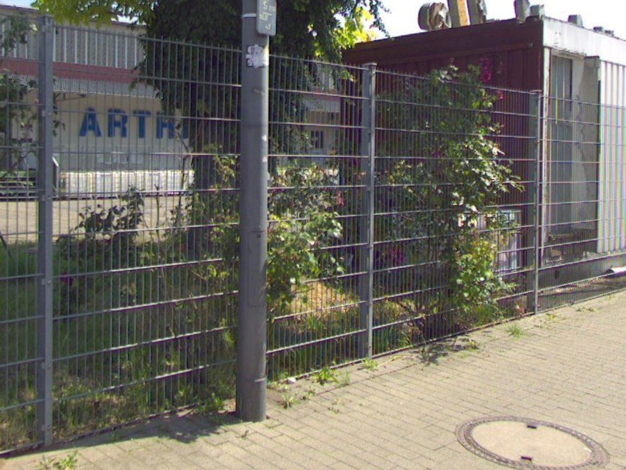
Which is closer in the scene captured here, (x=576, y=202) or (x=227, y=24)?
(x=227, y=24)

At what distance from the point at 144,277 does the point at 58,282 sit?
890 mm

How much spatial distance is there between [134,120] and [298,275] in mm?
4407

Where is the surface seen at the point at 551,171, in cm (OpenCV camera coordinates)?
(264, -71, 838)

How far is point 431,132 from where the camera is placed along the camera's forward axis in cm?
584

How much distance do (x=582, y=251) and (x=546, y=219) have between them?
841 millimetres

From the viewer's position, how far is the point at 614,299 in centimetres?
794

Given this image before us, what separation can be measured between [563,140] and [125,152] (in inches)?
263

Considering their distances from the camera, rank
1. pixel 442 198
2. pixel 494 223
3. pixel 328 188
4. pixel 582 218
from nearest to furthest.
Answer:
pixel 328 188
pixel 442 198
pixel 494 223
pixel 582 218

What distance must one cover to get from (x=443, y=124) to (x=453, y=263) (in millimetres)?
1093

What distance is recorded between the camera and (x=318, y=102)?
27.9ft

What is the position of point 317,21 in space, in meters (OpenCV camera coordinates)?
(0.04, -2.24, 7.67)

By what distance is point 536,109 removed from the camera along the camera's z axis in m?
6.98

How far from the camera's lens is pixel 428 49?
9247mm

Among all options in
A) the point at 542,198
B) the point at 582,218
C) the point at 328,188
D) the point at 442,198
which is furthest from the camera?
the point at 582,218

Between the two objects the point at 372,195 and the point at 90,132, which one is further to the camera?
the point at 90,132

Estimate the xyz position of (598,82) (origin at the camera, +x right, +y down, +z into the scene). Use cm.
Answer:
(338, -178, 894)

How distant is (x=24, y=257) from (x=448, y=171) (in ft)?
14.9

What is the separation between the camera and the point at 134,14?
8.82 metres

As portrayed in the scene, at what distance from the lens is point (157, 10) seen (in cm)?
815

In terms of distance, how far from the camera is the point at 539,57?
8271mm

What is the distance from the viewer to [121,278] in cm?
742

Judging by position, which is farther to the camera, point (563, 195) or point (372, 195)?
point (563, 195)
